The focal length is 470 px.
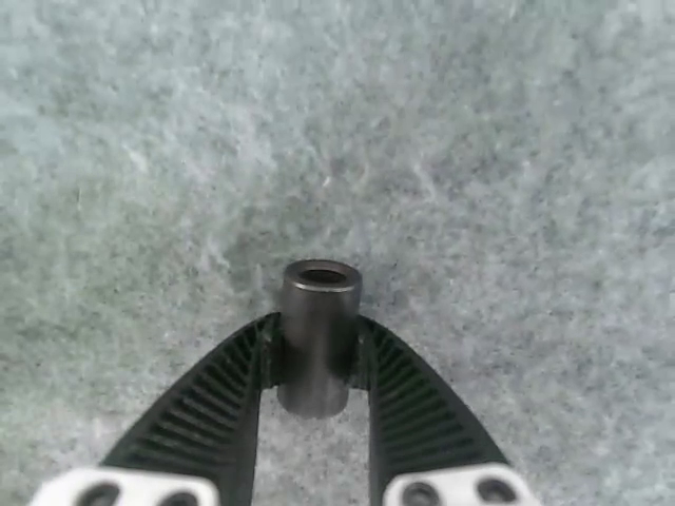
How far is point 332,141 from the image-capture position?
11.8cm

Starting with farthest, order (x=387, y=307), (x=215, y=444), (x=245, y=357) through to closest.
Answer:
1. (x=387, y=307)
2. (x=245, y=357)
3. (x=215, y=444)

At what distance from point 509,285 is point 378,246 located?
3.6 centimetres

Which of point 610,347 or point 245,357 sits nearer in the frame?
point 245,357

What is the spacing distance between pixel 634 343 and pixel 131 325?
136 millimetres

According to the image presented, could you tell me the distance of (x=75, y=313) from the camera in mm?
129

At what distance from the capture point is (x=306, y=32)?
11.3 cm

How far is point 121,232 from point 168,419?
5.7 cm

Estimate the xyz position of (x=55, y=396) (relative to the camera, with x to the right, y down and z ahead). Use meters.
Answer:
(-0.082, 0.040, 0.133)

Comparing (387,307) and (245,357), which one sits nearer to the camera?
(245,357)

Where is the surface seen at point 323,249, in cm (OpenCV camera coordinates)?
(-0.6, -0.1, 12.4)

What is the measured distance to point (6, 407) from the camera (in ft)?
0.44

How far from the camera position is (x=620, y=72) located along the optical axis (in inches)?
4.52

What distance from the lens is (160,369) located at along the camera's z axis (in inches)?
5.17

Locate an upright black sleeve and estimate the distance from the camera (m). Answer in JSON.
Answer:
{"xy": [319, 306], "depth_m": 0.106}

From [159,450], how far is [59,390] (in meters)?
0.07

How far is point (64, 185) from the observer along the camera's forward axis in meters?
0.12

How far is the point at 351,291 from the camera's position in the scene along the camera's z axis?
107 millimetres
